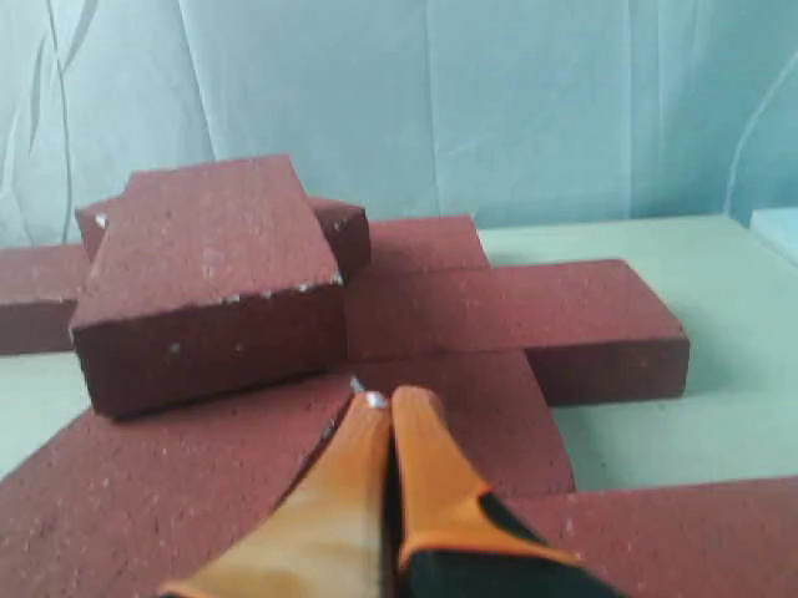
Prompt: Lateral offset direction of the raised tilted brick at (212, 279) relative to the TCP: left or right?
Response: I'm going with left.

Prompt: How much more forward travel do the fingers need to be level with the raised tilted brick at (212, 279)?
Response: 177 millimeters from the fingertips.

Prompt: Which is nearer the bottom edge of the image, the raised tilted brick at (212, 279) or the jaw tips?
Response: The jaw tips are closer to the bottom edge than the raised tilted brick at (212, 279).

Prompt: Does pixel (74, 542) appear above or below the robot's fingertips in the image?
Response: In the image, pixel (74, 542) is below the robot's fingertips.

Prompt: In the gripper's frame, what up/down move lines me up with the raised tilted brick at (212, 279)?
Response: Move 35 millimeters down.

